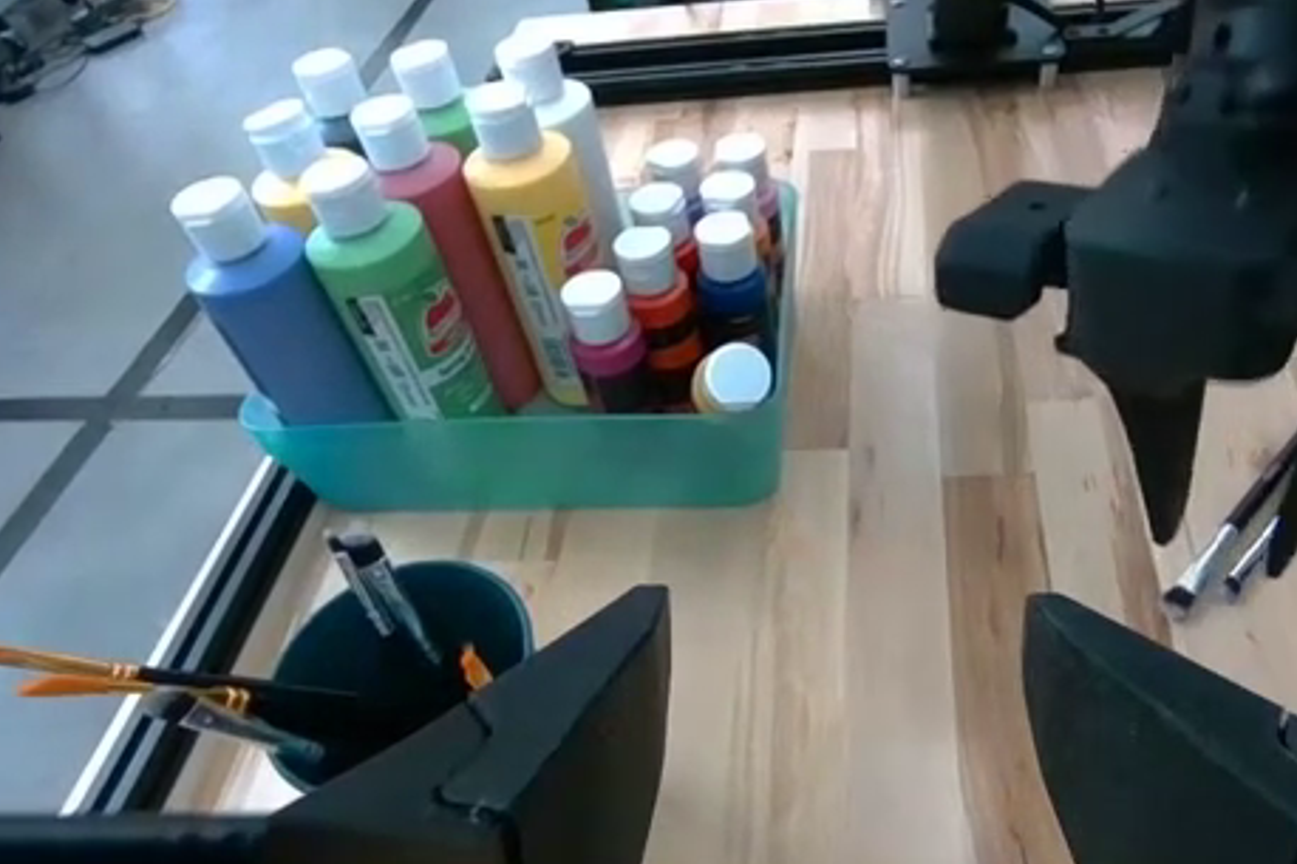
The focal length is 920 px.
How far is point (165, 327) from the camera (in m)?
2.038
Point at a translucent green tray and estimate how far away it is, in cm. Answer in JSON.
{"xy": [522, 463], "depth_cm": 42.5}
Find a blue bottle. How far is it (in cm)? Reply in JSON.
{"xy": [250, 281], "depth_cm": 36.6}
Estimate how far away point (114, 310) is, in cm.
210.3
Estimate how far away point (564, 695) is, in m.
0.078
